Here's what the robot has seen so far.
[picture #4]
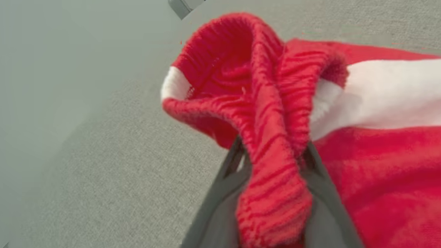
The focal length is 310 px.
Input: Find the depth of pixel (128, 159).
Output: 330 millimeters
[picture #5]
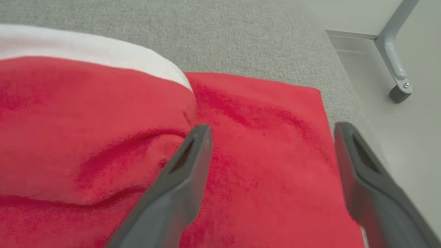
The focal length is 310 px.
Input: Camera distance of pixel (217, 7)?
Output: 302 millimeters
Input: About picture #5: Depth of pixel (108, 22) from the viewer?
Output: 252 millimeters
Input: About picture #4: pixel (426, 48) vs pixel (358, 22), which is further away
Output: Pixel (358, 22)
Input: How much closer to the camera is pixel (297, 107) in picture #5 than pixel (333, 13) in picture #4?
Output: 97 millimeters
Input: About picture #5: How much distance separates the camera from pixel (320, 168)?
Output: 190 millimeters
